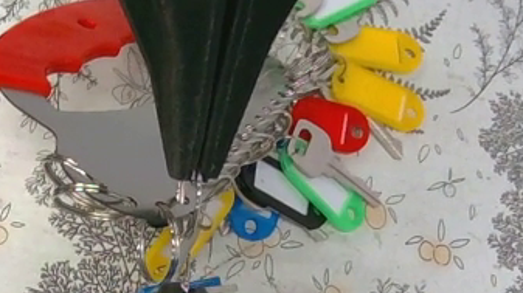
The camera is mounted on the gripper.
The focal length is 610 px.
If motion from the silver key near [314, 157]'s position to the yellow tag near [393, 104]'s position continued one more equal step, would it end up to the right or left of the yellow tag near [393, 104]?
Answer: Right.
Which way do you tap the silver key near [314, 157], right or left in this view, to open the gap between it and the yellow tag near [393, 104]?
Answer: Left.
